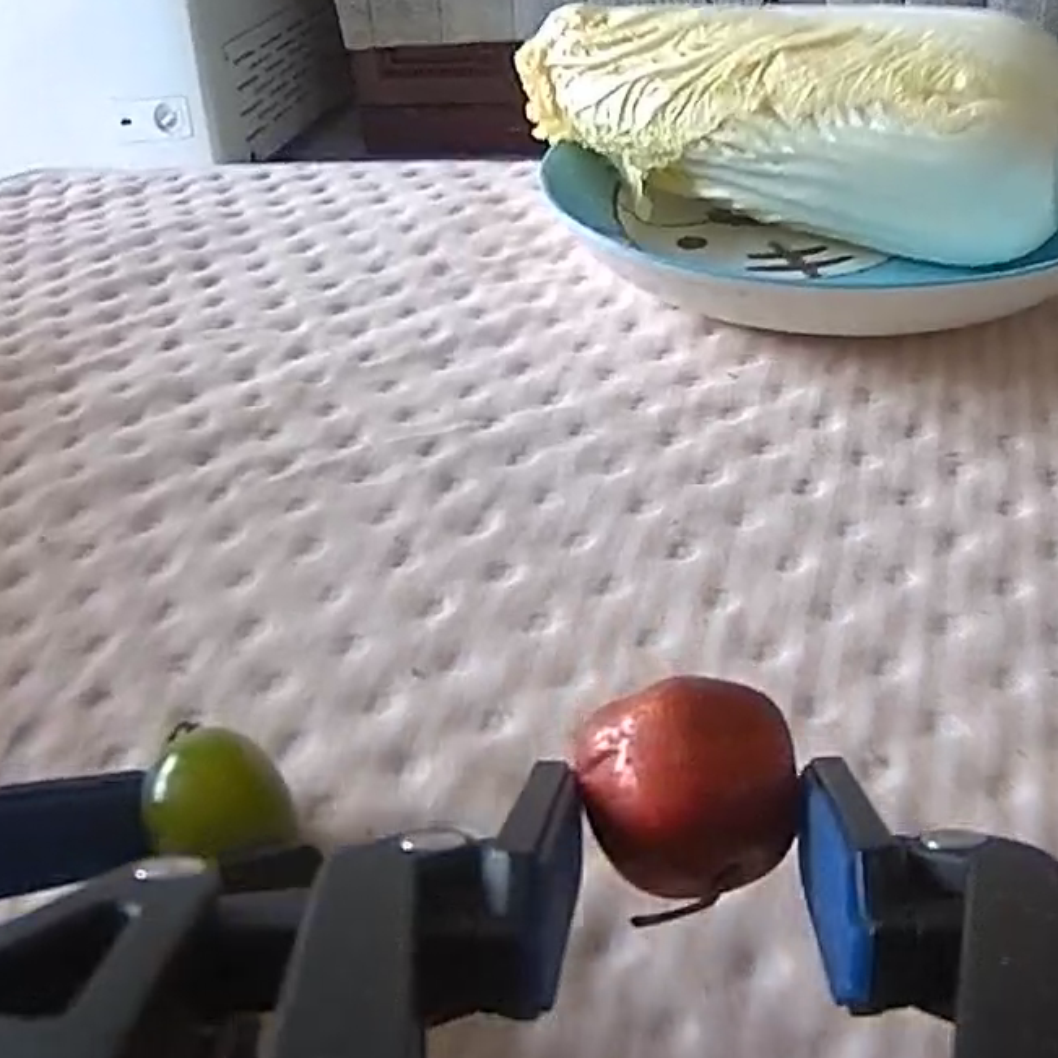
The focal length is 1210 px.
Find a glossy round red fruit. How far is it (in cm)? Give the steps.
Position in the image: (688, 784)
Endpoints: (648, 684), (741, 888)
Apparent size = √((741 − 648)² + (888 − 684)²) = 224 px
True size ≈ 2.5 cm
Depth = focal length × true size / apparent size = 1210 × 2.5 / 224 = 13.5 cm
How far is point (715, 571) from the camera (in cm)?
27.3
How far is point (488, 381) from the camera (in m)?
0.345
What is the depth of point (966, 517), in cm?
28.5
